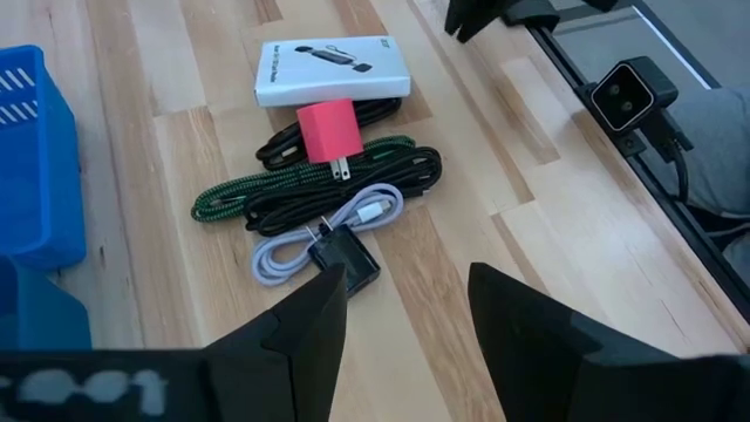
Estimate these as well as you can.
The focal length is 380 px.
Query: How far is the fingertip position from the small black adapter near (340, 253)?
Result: 13.6 cm
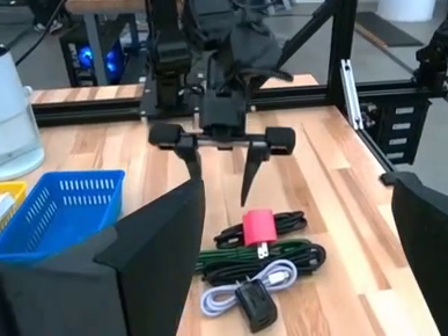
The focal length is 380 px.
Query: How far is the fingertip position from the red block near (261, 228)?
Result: 35.7 cm
